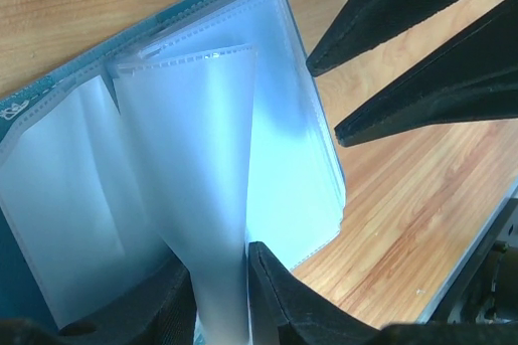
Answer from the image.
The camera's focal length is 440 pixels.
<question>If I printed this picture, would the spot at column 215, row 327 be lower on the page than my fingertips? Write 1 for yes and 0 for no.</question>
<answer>1</answer>
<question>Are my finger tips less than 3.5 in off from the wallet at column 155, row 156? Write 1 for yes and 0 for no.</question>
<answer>1</answer>
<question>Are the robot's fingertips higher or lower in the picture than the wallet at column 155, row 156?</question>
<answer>lower</answer>
